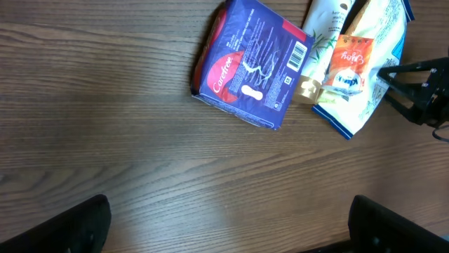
Prompt: What gripper opening do I need for the orange-red packet? I need it in mm. Roughly is fine. Just the number.
Response: 51

Prompt: What is the length of the orange-red packet at its widest or tallest, whichever is longer? I need it in mm. Roughly is fine. Just the number.
Response: 77

